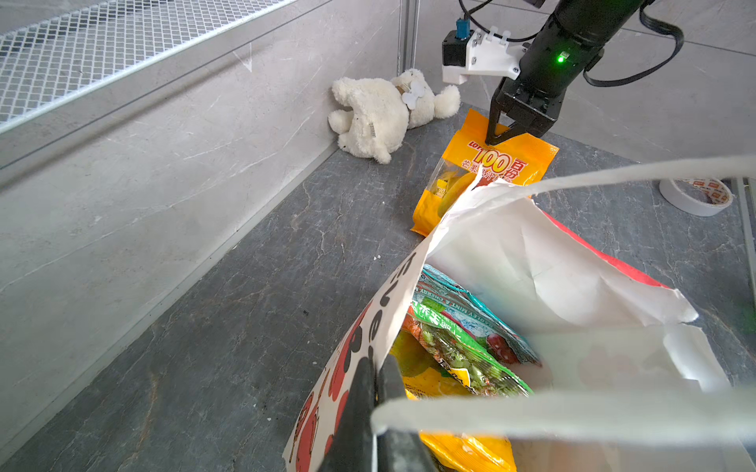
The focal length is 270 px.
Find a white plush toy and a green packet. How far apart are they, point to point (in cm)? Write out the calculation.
White plush toy: at (395, 105), depth ≈ 51.2 cm
Green packet: at (455, 349), depth ≈ 22.3 cm
Offset in the image plane ≈ 31.4 cm
Depth offset = 51.2 - 22.3 = 28.9 cm
Straight-line distance = sqrt(offset in the image plane^2 + depth offset^2) = sqrt(31.4^2 + 28.9^2) = 42.7 cm
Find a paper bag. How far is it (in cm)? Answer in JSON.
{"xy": [657, 351], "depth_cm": 16.2}
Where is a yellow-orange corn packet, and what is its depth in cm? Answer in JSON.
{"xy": [516, 161], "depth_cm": 35.0}
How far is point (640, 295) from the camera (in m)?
0.169
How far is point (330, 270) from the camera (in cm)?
41.8
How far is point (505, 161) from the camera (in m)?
0.356
